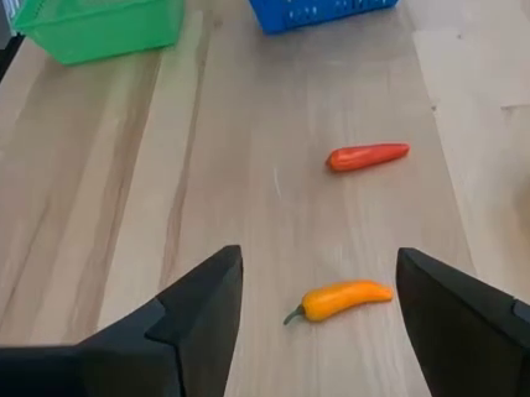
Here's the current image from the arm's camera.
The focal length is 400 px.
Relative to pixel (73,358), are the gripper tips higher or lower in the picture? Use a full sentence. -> In the picture, the gripper tips appear higher than pixel (73,358).
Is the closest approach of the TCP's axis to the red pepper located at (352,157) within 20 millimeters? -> no
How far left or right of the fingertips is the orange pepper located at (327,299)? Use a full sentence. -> The side offset from the fingertips to the orange pepper located at (327,299) works out to 1.4 centimeters to the right.
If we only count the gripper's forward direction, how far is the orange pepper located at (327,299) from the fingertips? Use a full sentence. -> Along where the gripper points, the separation between its tips and the orange pepper located at (327,299) is 9.3 centimeters.
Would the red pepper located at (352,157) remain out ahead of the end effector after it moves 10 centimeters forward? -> yes
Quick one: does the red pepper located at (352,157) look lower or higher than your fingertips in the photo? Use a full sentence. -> In the photo, the red pepper located at (352,157) appears higher than the fingertips.
